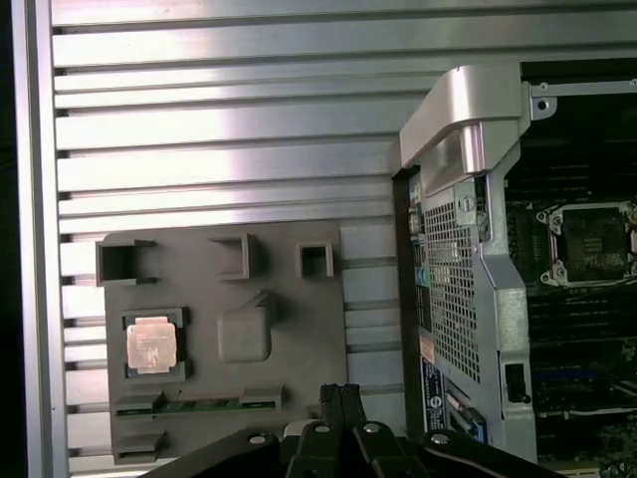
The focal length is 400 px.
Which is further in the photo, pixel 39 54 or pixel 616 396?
pixel 39 54

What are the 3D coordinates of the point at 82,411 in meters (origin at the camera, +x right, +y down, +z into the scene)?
(-0.220, 0.156, 0.364)

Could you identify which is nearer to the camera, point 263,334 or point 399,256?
point 263,334

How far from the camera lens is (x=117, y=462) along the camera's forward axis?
332 millimetres

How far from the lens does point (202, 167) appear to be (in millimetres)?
372

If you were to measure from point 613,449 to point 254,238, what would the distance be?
37.8 cm

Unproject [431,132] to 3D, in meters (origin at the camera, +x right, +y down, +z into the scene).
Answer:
(0.070, -0.068, 0.240)

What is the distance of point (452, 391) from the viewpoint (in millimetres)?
322

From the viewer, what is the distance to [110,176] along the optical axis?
0.37 meters

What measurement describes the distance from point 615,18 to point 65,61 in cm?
53.2

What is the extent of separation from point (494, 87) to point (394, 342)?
24.1cm

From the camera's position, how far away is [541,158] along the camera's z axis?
357 millimetres

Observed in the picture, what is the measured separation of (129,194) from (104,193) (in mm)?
25

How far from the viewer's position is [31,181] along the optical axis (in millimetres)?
368

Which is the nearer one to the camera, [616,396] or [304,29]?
[616,396]

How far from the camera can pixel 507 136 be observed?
0.683 ft

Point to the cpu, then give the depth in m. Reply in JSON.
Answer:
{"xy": [151, 346], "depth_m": 0.344}

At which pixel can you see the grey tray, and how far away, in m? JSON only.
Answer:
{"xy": [299, 329], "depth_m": 0.364}

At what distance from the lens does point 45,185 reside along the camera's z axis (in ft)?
1.21
